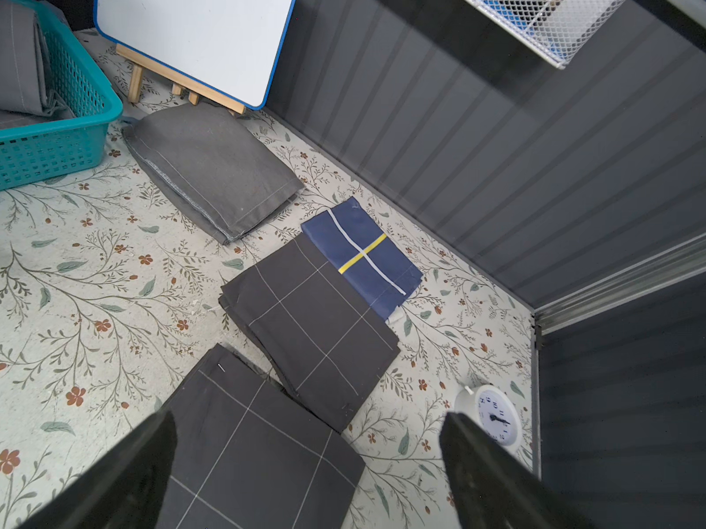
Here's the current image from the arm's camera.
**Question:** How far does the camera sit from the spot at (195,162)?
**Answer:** Approx. 44.9 centimetres.

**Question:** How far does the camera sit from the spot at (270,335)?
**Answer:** Approx. 38.7 centimetres.

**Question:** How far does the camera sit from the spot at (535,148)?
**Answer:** Approx. 57.2 centimetres.

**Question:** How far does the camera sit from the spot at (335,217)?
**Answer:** Approx. 56.7 centimetres.

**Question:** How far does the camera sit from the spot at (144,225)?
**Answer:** Approx. 39.6 centimetres.

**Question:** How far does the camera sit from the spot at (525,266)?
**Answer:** Approx. 71.7 centimetres.

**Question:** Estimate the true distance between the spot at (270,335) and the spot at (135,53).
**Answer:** Approx. 48.2 centimetres.

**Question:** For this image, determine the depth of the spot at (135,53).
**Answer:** Approx. 43.5 centimetres.

